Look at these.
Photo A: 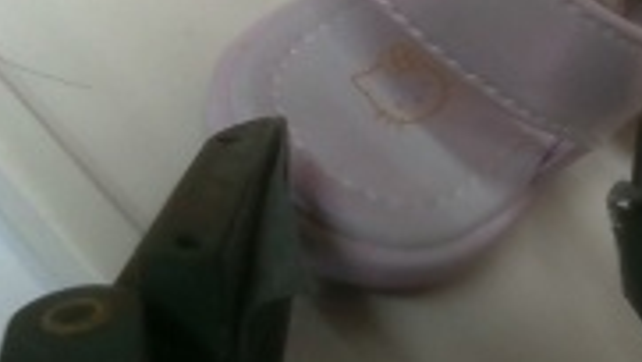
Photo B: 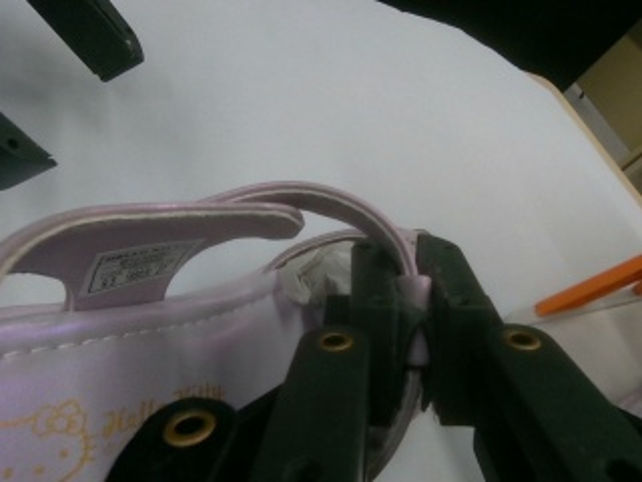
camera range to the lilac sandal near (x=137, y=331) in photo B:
14.9 centimetres
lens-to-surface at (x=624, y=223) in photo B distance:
35.3 centimetres
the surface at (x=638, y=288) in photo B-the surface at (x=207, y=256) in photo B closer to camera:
the surface at (x=207, y=256) in photo B
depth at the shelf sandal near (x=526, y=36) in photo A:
8.6 centimetres
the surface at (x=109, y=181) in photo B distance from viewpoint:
18.5 centimetres
